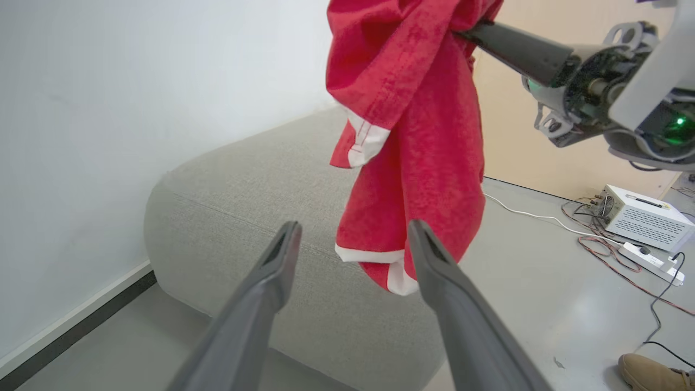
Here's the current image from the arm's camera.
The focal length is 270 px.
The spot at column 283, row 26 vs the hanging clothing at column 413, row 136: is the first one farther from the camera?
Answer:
Yes
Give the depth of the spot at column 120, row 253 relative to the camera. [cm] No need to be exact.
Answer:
It's roughly 55 cm from the lens.
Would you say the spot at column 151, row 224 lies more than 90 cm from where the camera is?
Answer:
No
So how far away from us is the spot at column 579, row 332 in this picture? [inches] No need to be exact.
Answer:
Close to 28 in.
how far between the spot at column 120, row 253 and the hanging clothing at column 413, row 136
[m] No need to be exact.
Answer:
Estimated: 0.66 m.
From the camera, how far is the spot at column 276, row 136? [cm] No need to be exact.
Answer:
Roughly 59 cm from the viewpoint.
